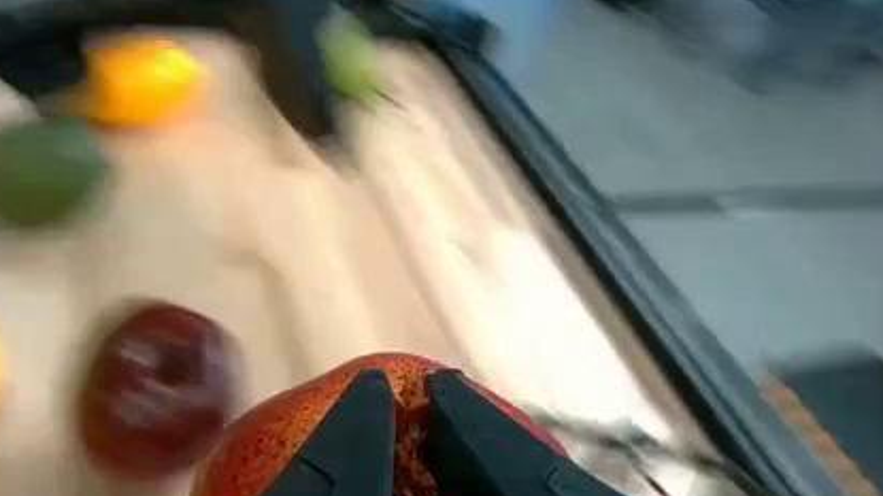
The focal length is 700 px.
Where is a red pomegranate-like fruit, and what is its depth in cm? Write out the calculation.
Location: (154, 403)
Edge pixels: (124, 476), (190, 312)
Size in pixels = sqrt((190 - 124)^2 + (476 - 312)^2) = 177 px
True size ≈ 7.1 cm
Distance = focal length * true size / size in pixels = 700 * 7.1 / 177 = 28.1 cm
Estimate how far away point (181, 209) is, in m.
0.46
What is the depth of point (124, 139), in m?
0.50
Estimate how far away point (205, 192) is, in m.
0.48
